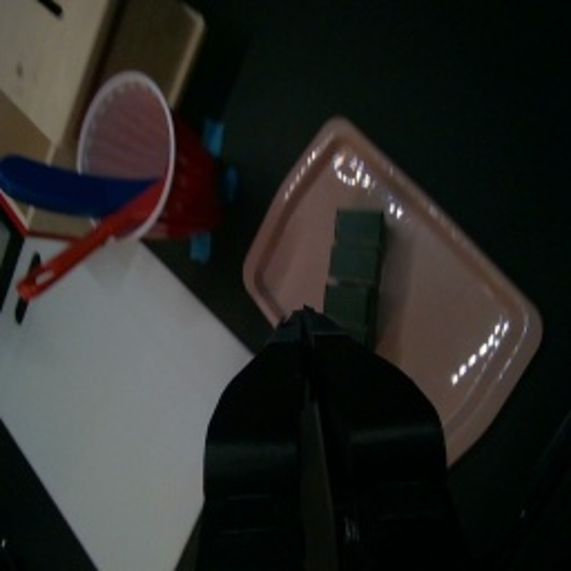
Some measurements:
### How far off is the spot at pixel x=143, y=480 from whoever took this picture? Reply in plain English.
Roughly 361 mm.

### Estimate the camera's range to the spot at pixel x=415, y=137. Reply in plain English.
Looks like 265 mm.

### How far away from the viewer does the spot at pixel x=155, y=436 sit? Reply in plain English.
I'd say 356 mm.

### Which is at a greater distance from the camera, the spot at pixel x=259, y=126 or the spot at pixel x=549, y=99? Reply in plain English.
The spot at pixel x=259, y=126 lies farther out.

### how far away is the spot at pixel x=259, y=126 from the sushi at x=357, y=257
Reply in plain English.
Around 134 mm.

